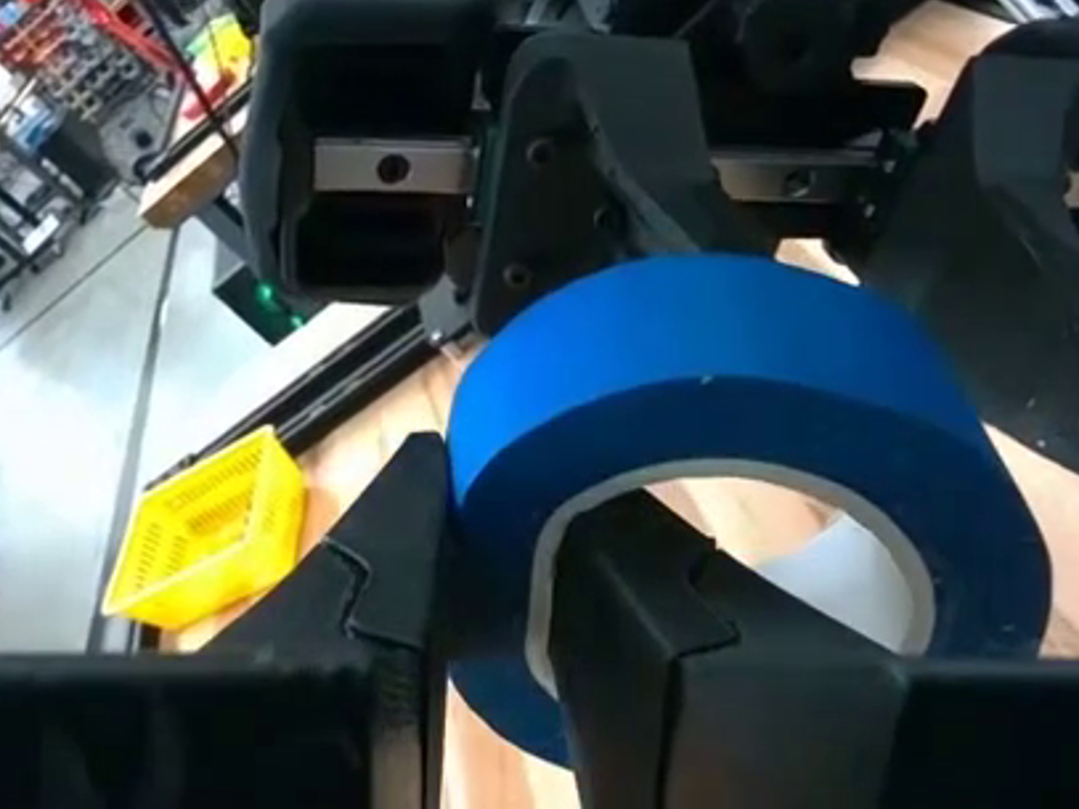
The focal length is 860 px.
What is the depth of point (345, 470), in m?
0.662
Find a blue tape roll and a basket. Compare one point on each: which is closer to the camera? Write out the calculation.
Blue tape roll: at (722, 362), depth: about 7.9 cm
Basket: at (216, 521), depth: about 71.6 cm
Depths: 7.9 < 71.6
Closer: blue tape roll
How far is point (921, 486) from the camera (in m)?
0.082
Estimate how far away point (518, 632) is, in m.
0.091
